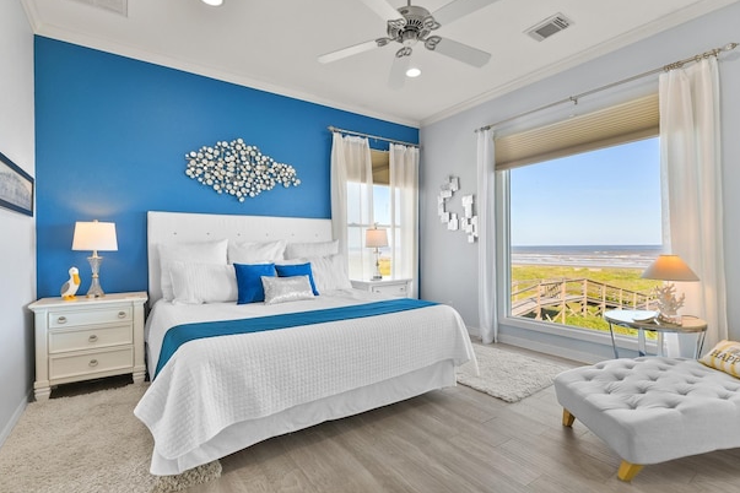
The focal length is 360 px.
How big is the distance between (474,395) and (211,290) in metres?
2.28

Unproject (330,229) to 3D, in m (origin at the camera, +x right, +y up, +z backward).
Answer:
(-0.49, 0.21, -4.41)

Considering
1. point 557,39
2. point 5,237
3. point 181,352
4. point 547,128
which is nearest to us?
point 181,352

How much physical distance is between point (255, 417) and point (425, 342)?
1208 mm

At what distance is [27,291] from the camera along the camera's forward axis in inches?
102

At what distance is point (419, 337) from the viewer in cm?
248

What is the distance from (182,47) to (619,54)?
3.91 metres

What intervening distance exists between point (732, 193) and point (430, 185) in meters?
3.08

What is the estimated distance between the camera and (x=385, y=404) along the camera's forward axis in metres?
2.41

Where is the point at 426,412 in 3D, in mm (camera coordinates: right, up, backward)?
(386, -1144, -2465)

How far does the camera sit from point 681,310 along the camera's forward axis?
9.16 feet

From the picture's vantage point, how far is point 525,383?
2.94 metres

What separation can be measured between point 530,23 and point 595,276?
9.51 feet

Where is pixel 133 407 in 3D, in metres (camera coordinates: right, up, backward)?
(-1.64, -1.11, -2.44)

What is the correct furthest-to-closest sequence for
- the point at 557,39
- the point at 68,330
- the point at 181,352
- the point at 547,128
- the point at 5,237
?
the point at 547,128
the point at 557,39
the point at 68,330
the point at 5,237
the point at 181,352

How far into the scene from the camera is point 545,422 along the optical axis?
2314mm

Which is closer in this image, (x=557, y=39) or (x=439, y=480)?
(x=439, y=480)

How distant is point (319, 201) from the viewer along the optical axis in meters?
4.39

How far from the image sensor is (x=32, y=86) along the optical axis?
279cm

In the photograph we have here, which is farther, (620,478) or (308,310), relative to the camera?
(308,310)

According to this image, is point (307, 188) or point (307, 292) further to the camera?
point (307, 188)

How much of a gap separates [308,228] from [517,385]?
268 cm

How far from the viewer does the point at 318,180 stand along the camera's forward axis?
439cm
